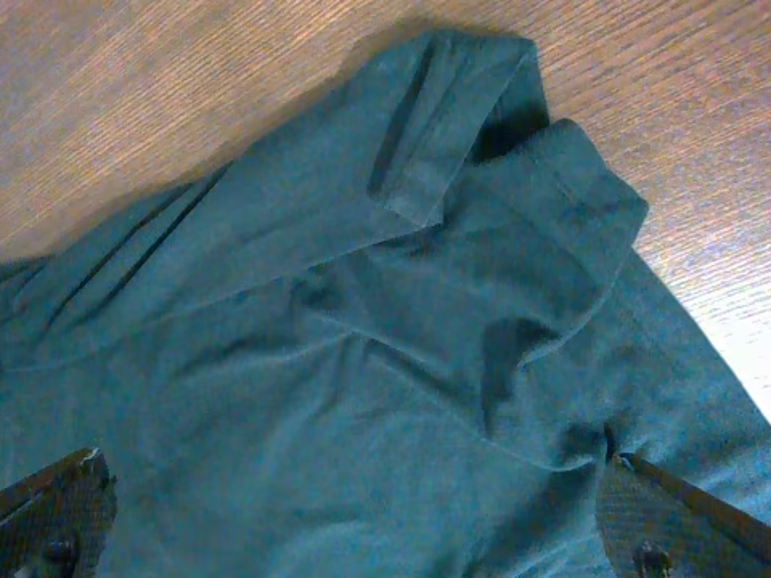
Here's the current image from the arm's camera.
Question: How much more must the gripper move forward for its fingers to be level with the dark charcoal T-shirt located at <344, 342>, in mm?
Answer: 184 millimeters ahead.

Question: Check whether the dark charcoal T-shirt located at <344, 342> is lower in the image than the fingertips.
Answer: No.

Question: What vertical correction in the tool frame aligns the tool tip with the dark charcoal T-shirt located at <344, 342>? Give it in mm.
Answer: Move 80 millimeters down.

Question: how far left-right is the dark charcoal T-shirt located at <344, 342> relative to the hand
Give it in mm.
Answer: Probably 7 millimeters to the left.

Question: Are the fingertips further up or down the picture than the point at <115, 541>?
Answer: In the picture, the fingertips appear further up.

